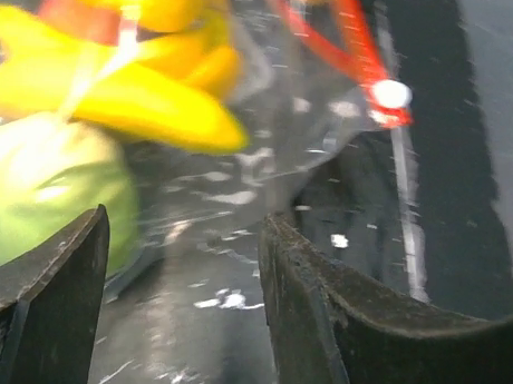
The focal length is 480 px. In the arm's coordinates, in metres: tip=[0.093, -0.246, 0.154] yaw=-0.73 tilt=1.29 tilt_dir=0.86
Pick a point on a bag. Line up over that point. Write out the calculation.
Bag: at (158, 77)
Spot straight below the gripper: (206, 299)
Gap right in the picture ≈ -0.019 m
Gap up in the picture ≈ 0.099 m
Picture right, in the arm's axes = (cos(yaw), sin(yaw)) = (cos(-0.73), sin(-0.73)) = (0.745, -0.667)
Picture up, in the arm's axes = (-sin(yaw), cos(yaw)) = (0.667, 0.745)
Move = gap right · picture right + gap up · picture up = -0.019 · (0.745, -0.667) + 0.099 · (0.667, 0.745) = (0.052, 0.086) m
New position = tip + move = (0.093, -0.246) + (0.052, 0.086) = (0.145, -0.160) m
Length of the move = √(0.052² + 0.086²) = 0.100 m
Lined up already (within 0.02 m)? 0.100 ≥ 0.02, so no
